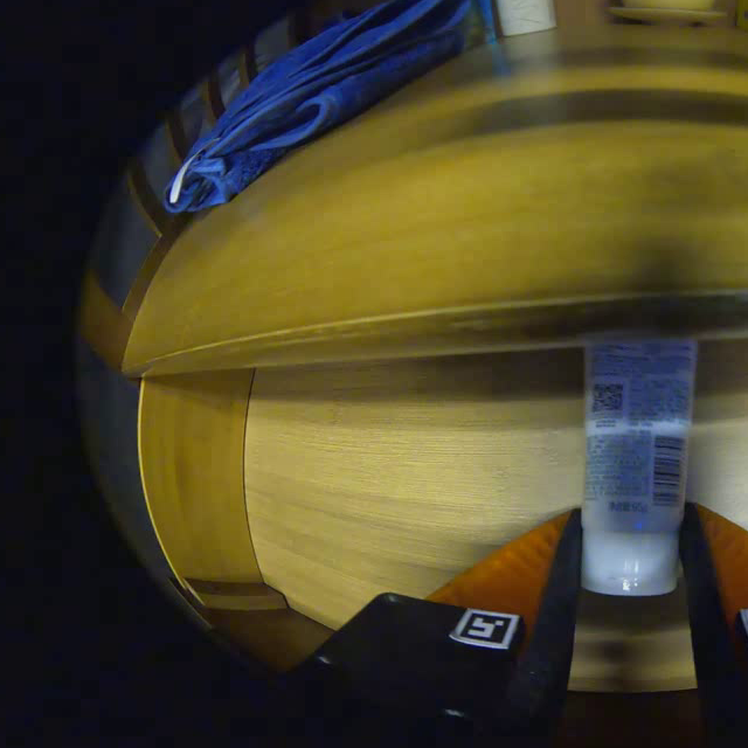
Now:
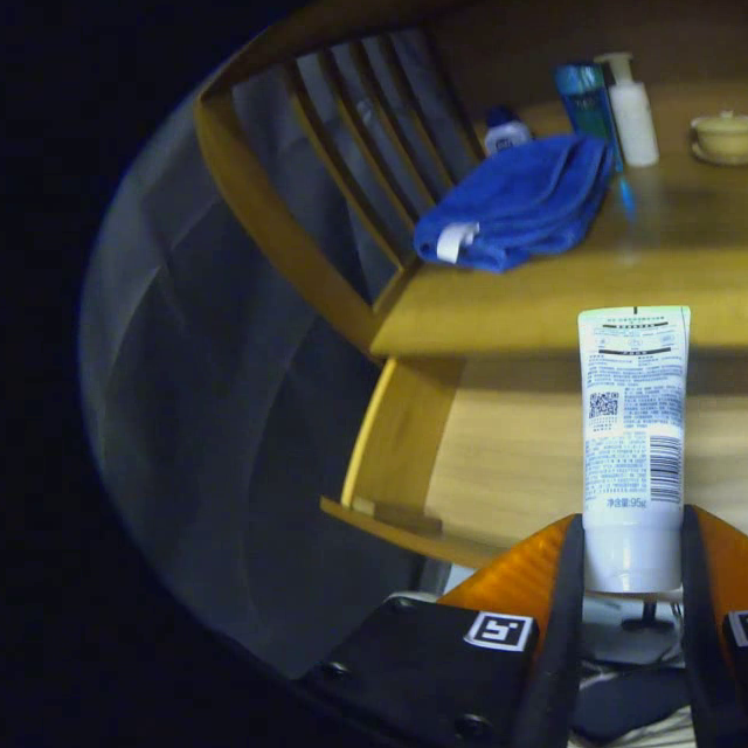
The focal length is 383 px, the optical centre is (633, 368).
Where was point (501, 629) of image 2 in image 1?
on the gripper
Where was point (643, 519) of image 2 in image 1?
moved
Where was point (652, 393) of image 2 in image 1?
moved
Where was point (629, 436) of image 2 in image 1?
moved
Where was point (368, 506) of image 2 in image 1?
moved
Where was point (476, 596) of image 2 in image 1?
on the gripper
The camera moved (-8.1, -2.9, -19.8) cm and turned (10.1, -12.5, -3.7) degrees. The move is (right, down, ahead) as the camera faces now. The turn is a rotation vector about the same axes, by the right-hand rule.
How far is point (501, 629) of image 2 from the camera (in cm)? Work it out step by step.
Same point in image 1: it moves with the camera, so can't triangulate
Depth ~ 6.0 cm
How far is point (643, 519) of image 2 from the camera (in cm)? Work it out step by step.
Same point in image 1: it moved, so can't triangulate
Depth ~ 12.4 cm
